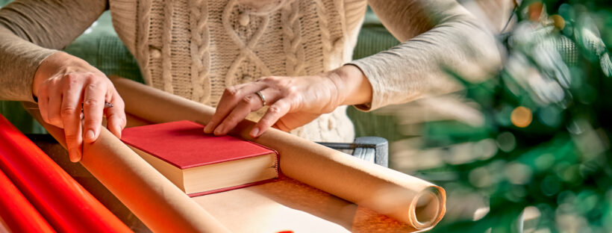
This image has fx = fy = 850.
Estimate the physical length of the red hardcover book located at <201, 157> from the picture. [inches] 7.5 inches
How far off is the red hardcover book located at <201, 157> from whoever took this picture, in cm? 98.1 centimeters
